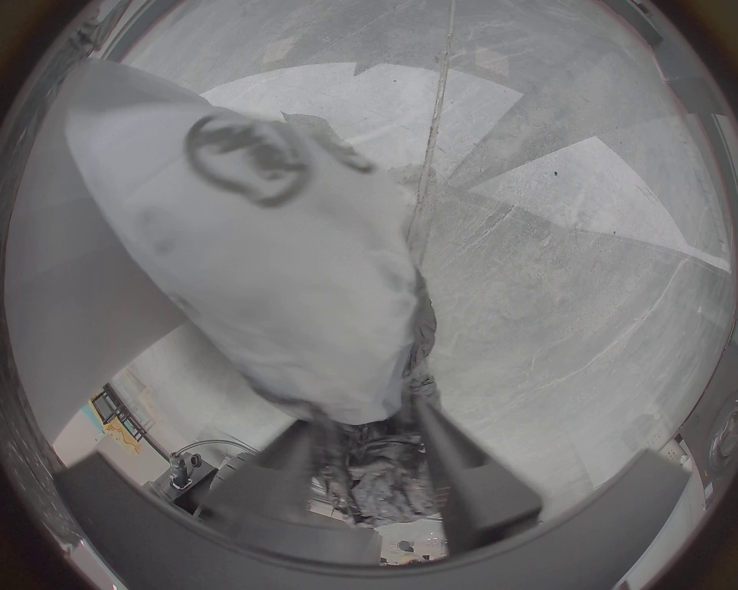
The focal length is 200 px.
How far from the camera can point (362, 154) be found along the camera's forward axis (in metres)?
0.087
